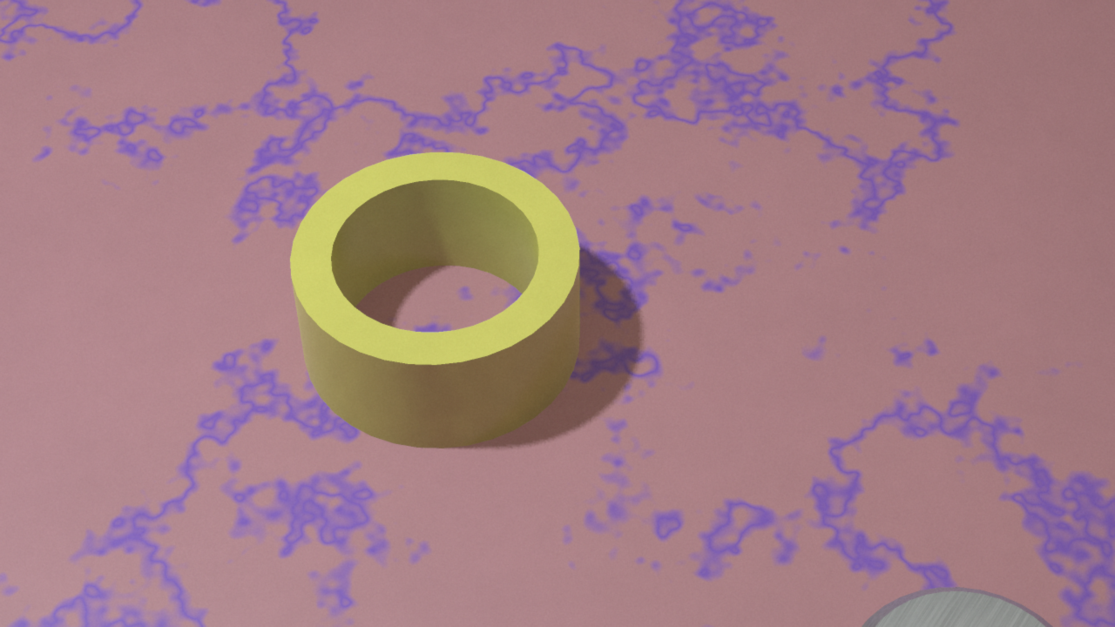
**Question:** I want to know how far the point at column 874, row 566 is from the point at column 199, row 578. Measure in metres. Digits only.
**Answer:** 0.235

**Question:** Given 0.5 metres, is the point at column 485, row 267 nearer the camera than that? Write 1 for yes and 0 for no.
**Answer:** 0

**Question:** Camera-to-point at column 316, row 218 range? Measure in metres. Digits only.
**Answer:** 0.749

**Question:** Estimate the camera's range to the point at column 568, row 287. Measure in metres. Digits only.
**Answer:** 0.725

